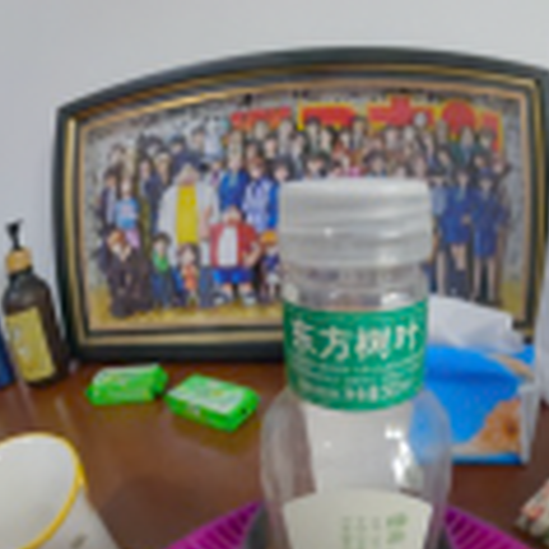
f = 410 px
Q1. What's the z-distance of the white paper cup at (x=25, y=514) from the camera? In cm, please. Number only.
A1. 18.2

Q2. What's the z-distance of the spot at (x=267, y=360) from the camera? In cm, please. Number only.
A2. 44.6

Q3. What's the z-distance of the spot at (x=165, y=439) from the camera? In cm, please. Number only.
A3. 32.7

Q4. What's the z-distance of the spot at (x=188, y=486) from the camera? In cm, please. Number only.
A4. 26.9

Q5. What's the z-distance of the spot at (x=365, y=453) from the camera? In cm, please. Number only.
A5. 9.2

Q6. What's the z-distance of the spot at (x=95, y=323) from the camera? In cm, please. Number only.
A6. 49.1

